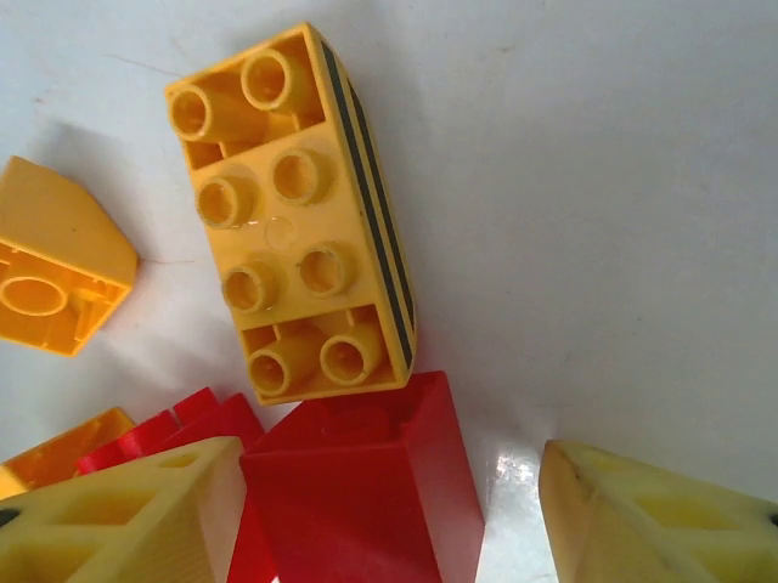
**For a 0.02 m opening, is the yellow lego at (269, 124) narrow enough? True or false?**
false

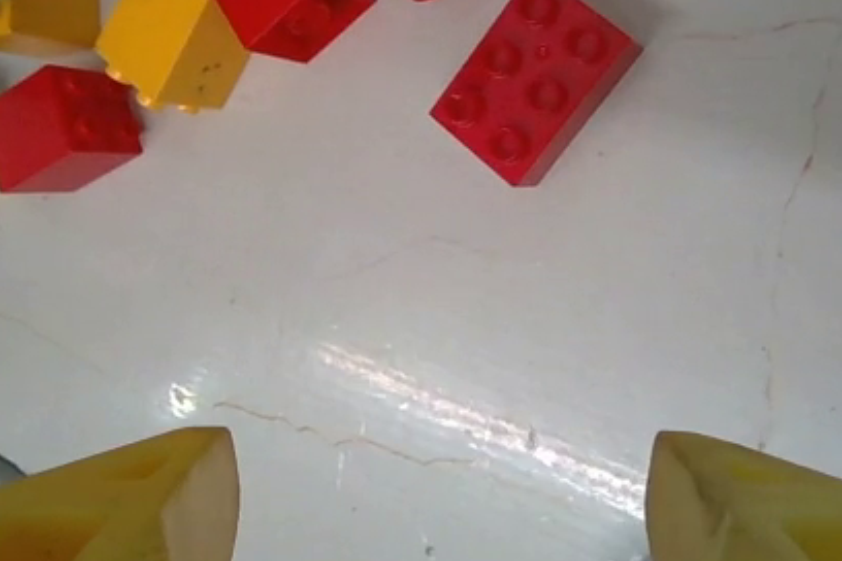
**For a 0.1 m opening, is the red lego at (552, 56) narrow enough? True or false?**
true

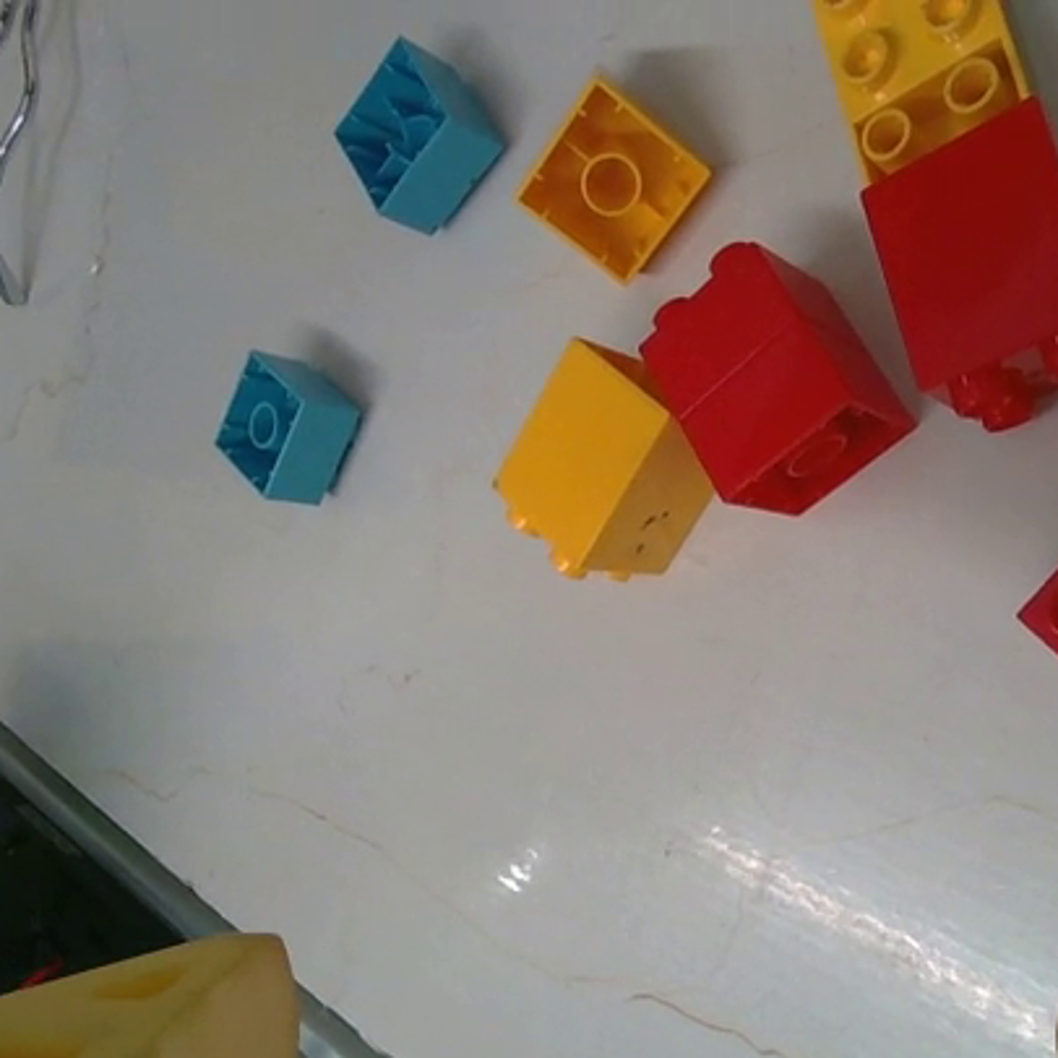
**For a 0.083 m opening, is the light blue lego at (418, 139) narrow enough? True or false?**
true

